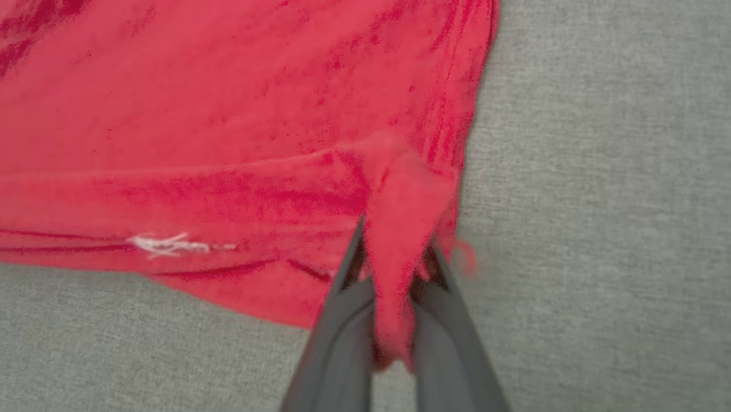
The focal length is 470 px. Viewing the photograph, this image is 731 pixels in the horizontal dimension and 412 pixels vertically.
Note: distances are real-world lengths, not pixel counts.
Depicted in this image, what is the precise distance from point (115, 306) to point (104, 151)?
0.219ft

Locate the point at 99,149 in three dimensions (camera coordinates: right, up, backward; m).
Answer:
(-0.115, 0.025, -0.205)

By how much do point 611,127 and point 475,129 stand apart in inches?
1.87

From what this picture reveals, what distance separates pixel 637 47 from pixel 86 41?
0.840ft

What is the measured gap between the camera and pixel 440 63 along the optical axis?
18.3cm

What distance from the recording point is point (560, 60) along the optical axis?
0.568 ft

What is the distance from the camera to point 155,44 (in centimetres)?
22.5

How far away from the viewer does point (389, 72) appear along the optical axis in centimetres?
18.7

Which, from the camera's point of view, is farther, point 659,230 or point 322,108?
point 322,108

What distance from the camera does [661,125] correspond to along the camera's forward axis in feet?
0.511

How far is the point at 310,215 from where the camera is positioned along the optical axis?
0.165 metres

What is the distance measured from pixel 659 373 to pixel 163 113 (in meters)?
0.208

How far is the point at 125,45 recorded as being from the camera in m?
0.230

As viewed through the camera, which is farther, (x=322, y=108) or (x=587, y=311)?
(x=322, y=108)

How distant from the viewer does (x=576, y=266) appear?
14.8 centimetres

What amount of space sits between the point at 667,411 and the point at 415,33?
160 millimetres

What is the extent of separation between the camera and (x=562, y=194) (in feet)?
0.512

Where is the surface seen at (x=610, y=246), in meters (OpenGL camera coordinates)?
(0.079, -0.013, -0.147)

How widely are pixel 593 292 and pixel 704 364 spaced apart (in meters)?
0.036

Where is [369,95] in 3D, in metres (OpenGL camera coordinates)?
(0.002, 0.044, -0.184)
